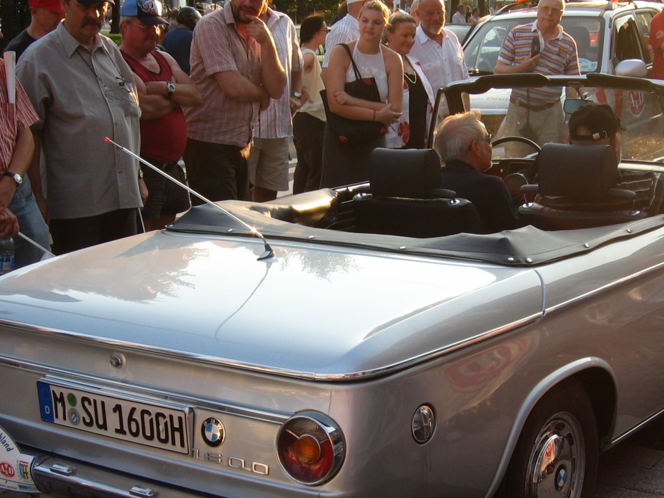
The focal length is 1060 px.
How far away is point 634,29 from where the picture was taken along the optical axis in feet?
40.7

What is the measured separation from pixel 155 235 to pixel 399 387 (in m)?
1.70

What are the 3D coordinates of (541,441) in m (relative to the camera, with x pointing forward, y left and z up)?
(3.40, -0.68, -0.63)

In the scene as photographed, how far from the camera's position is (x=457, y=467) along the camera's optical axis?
298 cm

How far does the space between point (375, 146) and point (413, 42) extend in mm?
996

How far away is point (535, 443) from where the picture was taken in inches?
131

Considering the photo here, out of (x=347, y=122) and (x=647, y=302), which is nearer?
(x=647, y=302)

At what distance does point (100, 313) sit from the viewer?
3234mm

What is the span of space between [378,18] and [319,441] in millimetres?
4998

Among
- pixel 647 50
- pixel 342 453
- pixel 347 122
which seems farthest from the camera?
pixel 647 50

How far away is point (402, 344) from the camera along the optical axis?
112 inches

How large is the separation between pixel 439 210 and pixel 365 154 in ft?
10.6

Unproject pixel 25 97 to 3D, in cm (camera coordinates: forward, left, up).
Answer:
(511, 144, 71)

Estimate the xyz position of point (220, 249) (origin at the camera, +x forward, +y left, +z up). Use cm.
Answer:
(384, 40, 0)

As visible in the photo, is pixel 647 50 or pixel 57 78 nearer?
pixel 57 78

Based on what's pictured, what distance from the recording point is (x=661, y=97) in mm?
4879

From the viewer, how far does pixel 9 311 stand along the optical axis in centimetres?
340

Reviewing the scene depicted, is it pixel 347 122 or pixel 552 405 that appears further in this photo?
pixel 347 122

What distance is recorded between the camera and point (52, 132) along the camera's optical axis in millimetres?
5407

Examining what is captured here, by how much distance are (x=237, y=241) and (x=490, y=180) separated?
1.17m

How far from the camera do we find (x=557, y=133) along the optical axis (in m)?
5.17

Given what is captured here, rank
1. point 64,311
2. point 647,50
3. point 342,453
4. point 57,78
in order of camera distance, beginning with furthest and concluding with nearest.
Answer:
point 647,50
point 57,78
point 64,311
point 342,453

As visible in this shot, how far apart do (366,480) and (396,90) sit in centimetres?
494
